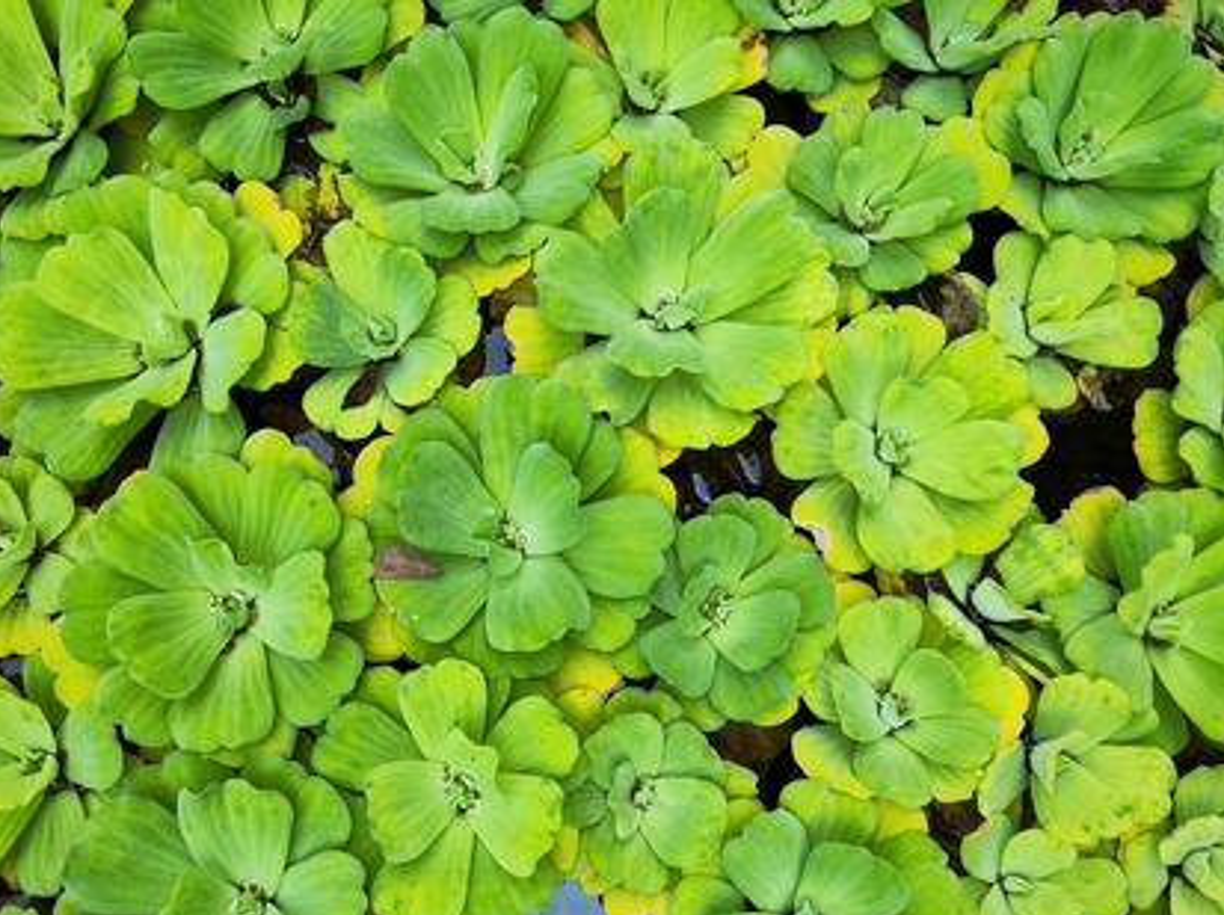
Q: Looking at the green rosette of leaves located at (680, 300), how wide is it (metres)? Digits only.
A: 0.120
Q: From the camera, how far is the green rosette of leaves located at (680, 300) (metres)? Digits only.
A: 0.656
